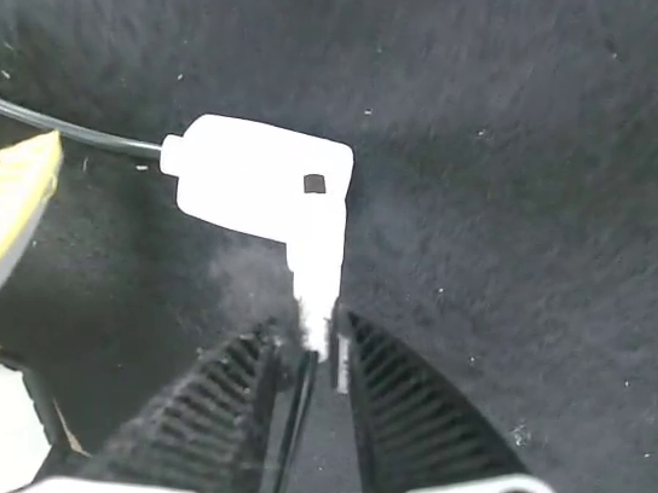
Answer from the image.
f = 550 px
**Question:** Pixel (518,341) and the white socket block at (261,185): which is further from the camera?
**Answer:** Pixel (518,341) is the farther one.

